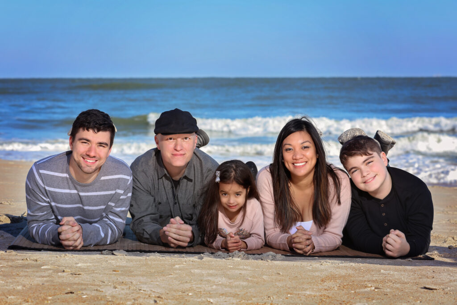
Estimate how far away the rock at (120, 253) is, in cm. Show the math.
Edge pixels: (112, 252), (127, 252)
True size ≈ 11.8 cm
Size in the image = 127 - 112 = 15 px
Focal length ≈ 450 px
Depth = focal length * true size / size in the image = 450 * 11.8 / 15 = 354.0 cm
